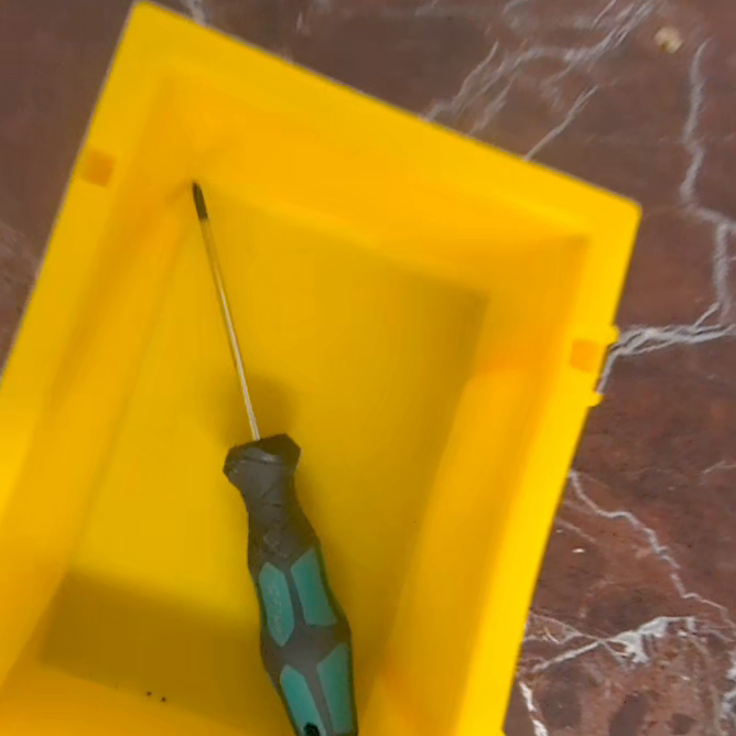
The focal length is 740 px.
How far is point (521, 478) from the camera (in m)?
0.162
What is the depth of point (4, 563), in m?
0.160
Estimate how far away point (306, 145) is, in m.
0.175
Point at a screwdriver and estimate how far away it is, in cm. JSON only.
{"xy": [303, 630], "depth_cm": 20.2}
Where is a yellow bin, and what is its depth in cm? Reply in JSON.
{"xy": [83, 681], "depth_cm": 21.7}
